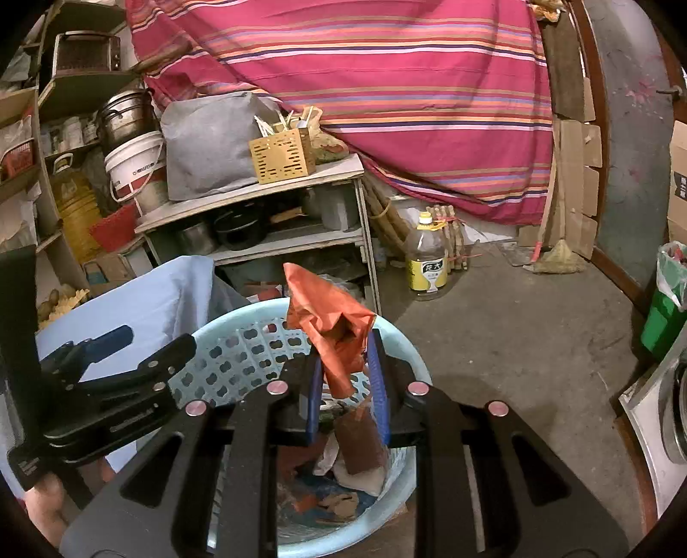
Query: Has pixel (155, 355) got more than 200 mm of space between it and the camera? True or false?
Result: false
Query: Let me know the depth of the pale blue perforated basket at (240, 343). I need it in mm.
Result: around 281 mm
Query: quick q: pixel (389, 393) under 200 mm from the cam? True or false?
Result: true
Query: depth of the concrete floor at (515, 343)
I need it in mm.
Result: around 741 mm
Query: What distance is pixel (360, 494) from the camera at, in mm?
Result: around 245 mm
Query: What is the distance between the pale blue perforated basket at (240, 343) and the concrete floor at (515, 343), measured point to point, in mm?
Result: around 855 mm
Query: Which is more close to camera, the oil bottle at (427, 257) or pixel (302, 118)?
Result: pixel (302, 118)
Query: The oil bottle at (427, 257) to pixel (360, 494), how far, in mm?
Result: around 817 mm
